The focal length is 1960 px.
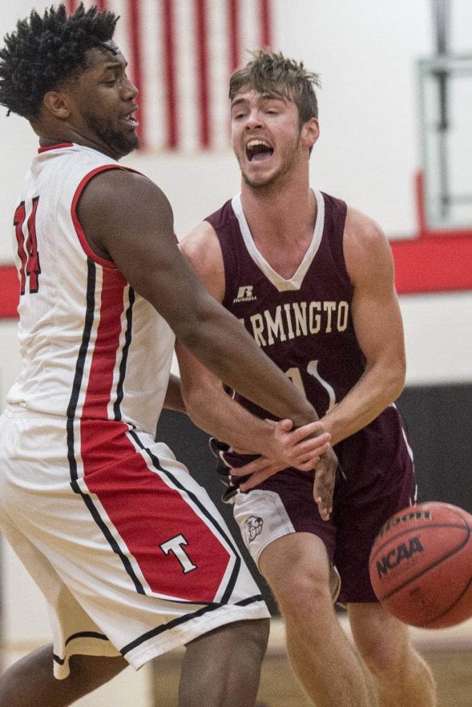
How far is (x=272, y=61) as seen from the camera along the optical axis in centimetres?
635

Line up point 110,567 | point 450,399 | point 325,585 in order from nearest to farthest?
1. point 110,567
2. point 325,585
3. point 450,399

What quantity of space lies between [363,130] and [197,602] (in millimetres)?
7455

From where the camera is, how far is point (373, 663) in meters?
6.38

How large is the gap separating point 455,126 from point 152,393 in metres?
6.89

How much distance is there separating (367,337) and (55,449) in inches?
72.0

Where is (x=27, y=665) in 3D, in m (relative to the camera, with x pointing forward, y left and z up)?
(5.37, 0.57, -0.86)

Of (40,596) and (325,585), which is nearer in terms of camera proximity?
(325,585)

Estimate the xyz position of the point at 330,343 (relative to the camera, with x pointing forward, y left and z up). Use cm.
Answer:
(634, -31, 3)

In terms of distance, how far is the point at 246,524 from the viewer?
6.23 m

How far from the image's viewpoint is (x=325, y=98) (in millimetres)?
11562

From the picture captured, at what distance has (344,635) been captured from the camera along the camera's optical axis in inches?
223

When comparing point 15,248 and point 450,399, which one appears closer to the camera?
point 15,248

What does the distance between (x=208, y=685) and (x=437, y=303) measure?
24.4 ft

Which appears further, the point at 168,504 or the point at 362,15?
the point at 362,15

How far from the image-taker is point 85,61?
497cm

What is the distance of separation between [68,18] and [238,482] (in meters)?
1.92

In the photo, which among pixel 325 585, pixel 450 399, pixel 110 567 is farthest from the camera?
pixel 450 399

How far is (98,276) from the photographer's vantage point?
15.3 ft

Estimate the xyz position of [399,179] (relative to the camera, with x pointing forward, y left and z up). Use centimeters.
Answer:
(1162, -97, 103)

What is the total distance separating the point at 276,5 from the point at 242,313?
5.71 meters

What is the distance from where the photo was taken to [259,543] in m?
6.09

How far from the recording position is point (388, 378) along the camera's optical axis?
6.18 meters
